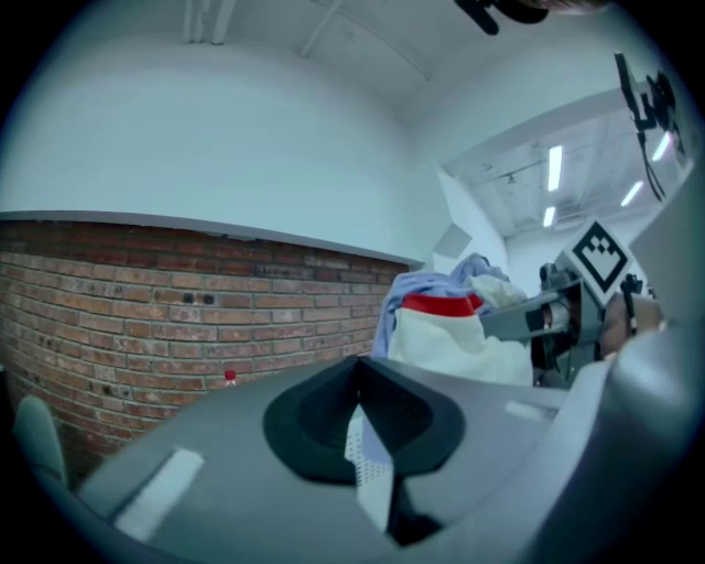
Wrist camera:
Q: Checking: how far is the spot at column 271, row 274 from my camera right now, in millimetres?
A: 599 mm
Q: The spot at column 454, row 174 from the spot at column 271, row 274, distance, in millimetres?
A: 1456 mm
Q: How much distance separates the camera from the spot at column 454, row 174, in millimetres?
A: 1085 mm
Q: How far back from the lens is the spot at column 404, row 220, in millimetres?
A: 940 mm
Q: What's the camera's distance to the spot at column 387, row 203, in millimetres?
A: 867 mm
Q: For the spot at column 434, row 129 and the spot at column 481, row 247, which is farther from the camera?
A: the spot at column 481, row 247
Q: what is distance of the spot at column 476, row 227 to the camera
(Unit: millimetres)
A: 2007 mm
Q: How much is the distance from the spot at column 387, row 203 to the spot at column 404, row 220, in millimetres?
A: 158 mm
